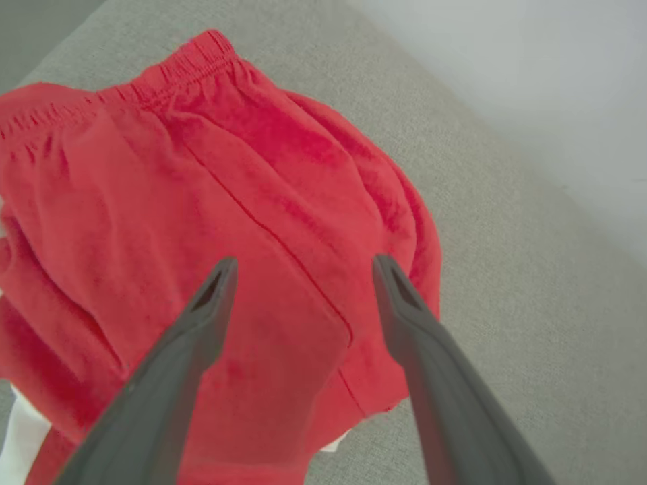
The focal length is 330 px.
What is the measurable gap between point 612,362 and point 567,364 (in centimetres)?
7.7

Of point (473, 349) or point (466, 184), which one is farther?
point (466, 184)

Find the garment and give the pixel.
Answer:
[153, 203]

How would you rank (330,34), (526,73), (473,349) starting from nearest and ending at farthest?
(473,349) < (330,34) < (526,73)

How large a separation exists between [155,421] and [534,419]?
0.32 meters

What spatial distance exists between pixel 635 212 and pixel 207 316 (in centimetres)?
68.2

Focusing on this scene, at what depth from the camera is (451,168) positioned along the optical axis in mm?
308

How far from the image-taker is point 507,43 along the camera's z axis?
39.0cm

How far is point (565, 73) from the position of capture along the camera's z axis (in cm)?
39.6

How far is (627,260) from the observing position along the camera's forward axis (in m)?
0.40

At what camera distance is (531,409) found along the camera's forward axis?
0.27m

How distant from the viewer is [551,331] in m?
0.30

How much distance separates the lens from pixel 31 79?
199mm

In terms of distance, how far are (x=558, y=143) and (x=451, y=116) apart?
0.25 m

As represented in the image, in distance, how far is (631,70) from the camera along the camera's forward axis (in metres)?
0.37

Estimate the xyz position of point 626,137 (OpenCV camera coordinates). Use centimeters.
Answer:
(38.8, -13.6, 43.2)

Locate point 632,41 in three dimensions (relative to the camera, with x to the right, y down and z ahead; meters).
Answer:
(0.320, -0.209, 0.345)

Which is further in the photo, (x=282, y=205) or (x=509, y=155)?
(x=509, y=155)
